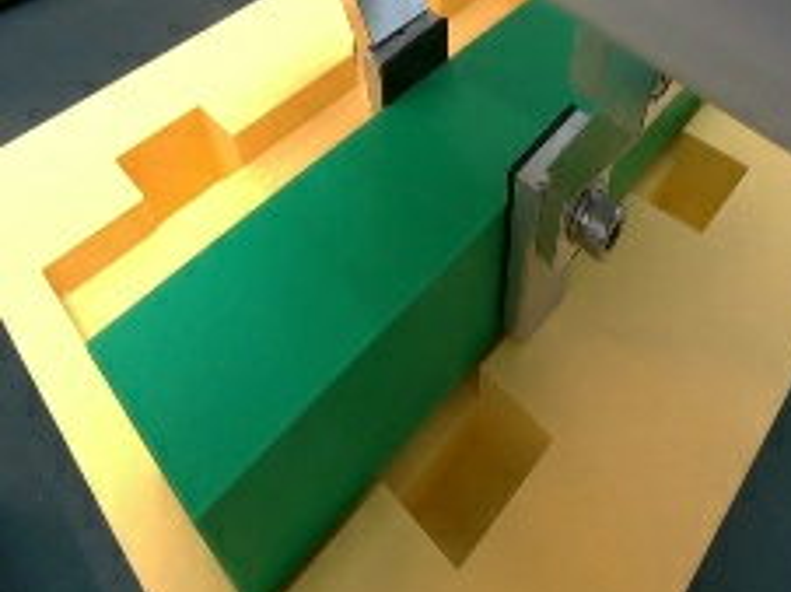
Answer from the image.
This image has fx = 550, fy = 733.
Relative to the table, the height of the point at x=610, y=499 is 5.3 cm.
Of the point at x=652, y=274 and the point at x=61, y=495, the point at x=652, y=274 is higher.
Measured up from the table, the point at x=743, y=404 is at 5.3 cm.
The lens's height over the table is 15.9 cm.
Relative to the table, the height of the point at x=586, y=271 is 5.3 cm.
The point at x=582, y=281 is 5.3 cm above the table.
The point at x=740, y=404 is 5.3 cm above the table.
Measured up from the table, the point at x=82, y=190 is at 5.3 cm.
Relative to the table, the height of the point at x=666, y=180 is 3.9 cm.
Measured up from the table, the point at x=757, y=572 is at 0.0 cm.
